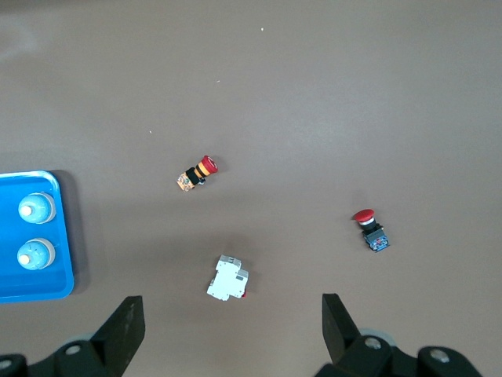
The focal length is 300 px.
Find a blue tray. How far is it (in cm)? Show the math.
Location: (21, 284)
Edge pixels: (36, 171), (36, 300)
Size in the image = 300 − 171 = 129 px
True size ≈ 26.4 cm
Distance = focal length × true size ÷ size in the image = 300 × 26.4 ÷ 129 = 61.4 cm
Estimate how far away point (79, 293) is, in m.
0.65
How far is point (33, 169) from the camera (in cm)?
62.0
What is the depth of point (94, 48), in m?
0.59
